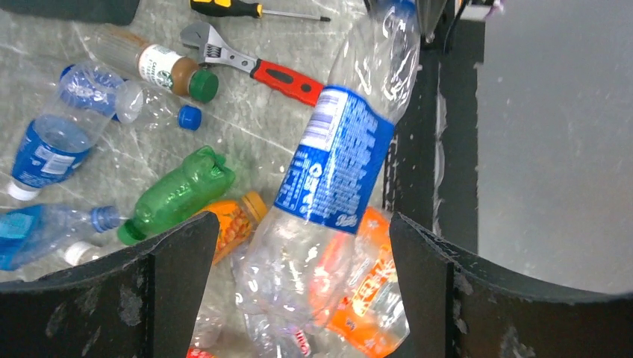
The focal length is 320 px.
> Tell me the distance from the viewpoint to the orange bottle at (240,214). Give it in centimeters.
37.1
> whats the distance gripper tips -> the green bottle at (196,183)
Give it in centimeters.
25.5
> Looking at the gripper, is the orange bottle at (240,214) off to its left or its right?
left
